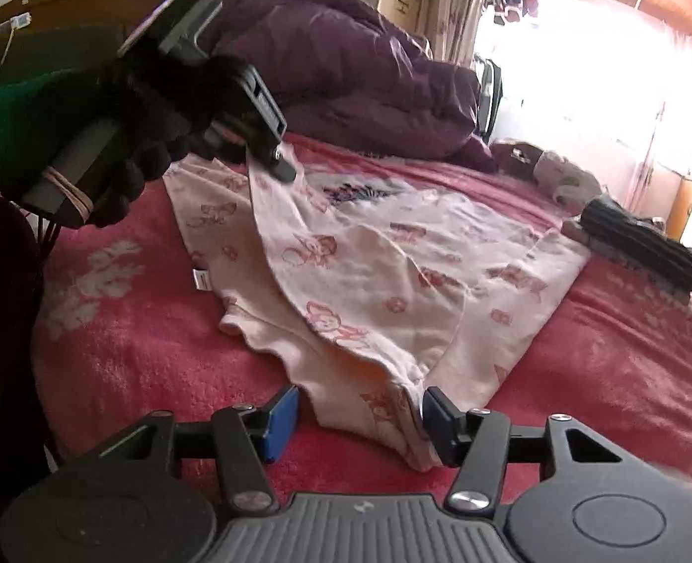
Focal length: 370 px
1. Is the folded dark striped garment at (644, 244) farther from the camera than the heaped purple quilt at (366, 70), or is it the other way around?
heaped purple quilt
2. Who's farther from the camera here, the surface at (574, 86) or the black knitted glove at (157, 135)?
surface at (574, 86)
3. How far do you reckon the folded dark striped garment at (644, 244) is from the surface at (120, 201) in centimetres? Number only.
53.1
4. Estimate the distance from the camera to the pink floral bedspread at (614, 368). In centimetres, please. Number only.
19.7
